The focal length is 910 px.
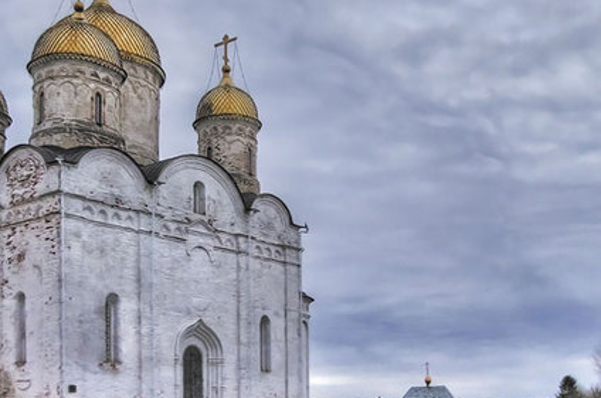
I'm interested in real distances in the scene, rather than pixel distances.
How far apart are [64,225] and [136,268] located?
3255 millimetres

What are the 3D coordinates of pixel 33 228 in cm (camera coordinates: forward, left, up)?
(2900, 854, -95)

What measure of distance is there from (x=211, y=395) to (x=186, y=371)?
139cm

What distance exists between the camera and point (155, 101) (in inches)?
1481

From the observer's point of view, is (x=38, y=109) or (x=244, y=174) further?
(x=244, y=174)

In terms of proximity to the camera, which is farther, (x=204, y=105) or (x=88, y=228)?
(x=204, y=105)

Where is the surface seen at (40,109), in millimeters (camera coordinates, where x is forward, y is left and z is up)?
(33136, 9449, 3240)

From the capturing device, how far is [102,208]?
29.9 meters

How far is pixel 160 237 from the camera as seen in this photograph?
31807 millimetres

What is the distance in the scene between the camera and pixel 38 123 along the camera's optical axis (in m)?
32.9

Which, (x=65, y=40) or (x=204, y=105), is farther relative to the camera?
(x=204, y=105)

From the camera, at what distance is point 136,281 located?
3059 cm

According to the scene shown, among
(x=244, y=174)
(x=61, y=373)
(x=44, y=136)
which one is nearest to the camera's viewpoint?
(x=61, y=373)

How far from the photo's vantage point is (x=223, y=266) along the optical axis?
34275 millimetres

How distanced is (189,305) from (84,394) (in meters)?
5.63

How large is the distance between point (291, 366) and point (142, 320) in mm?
8456

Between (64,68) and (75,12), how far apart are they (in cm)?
403

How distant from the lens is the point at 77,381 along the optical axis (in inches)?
1103

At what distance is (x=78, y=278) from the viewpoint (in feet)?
94.1

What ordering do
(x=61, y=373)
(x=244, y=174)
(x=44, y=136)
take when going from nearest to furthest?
1. (x=61, y=373)
2. (x=44, y=136)
3. (x=244, y=174)

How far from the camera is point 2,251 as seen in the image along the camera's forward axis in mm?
29757

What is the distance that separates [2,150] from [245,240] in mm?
10605

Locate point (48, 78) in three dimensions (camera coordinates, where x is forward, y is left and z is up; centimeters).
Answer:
(3297, 908, 434)
